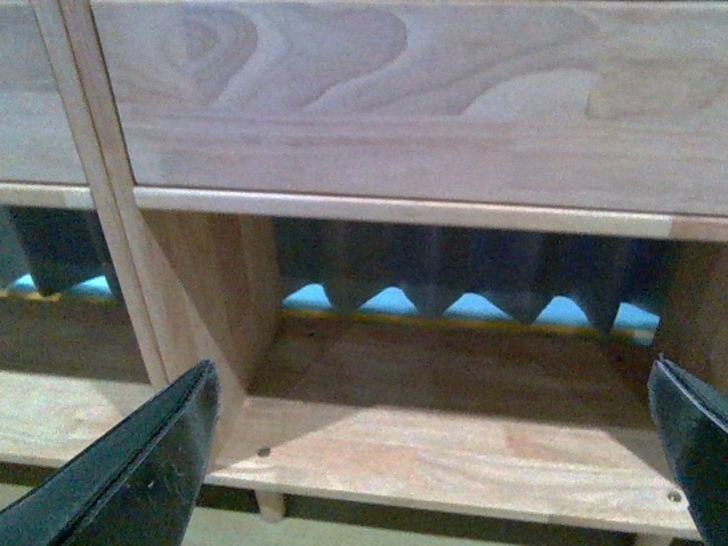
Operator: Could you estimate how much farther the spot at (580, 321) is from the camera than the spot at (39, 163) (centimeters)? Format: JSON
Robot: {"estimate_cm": 42.5}
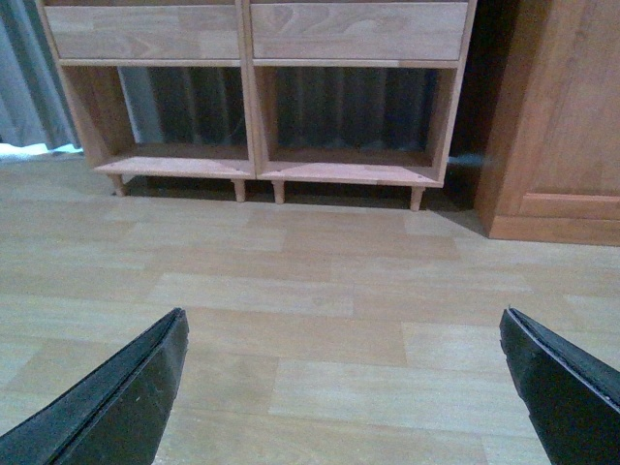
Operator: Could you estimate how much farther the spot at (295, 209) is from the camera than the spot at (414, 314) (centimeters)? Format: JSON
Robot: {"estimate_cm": 38.0}
